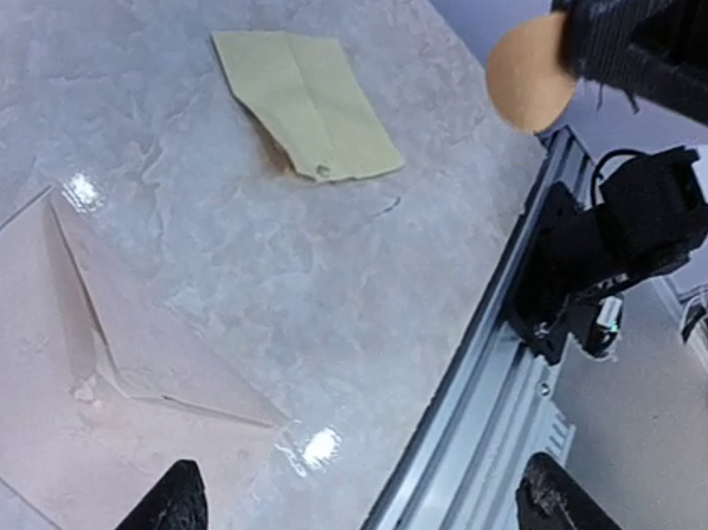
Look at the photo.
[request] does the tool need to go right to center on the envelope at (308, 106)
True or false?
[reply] false
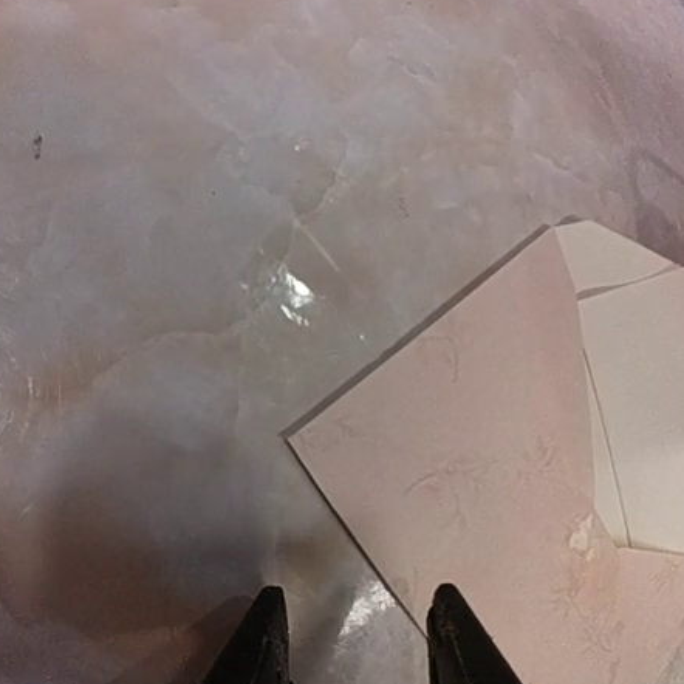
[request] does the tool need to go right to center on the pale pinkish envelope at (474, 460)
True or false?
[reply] true
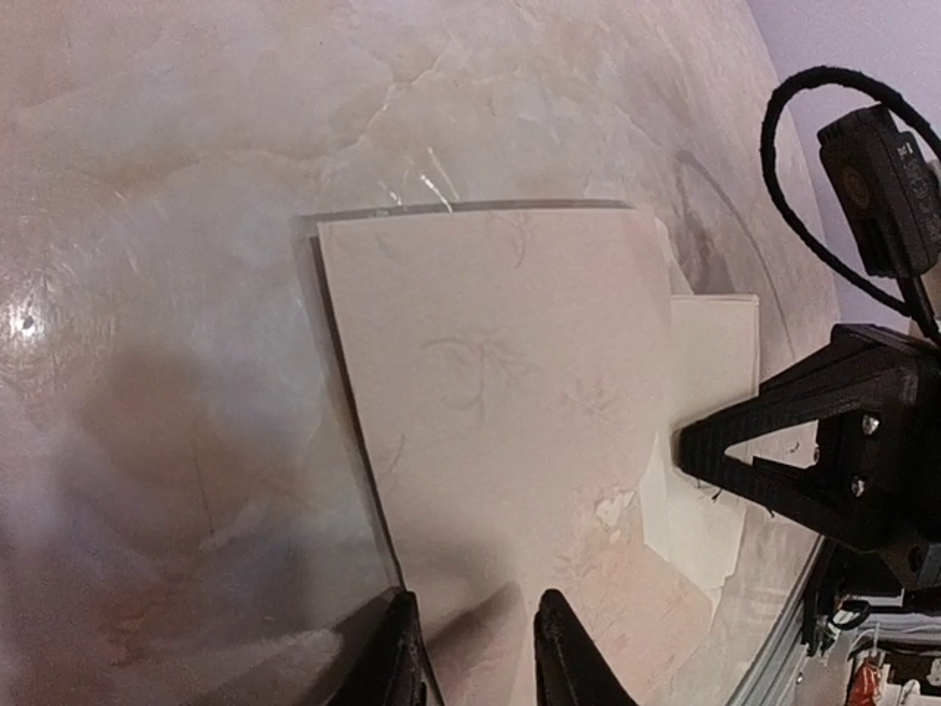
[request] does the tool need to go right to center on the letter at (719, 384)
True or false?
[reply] true
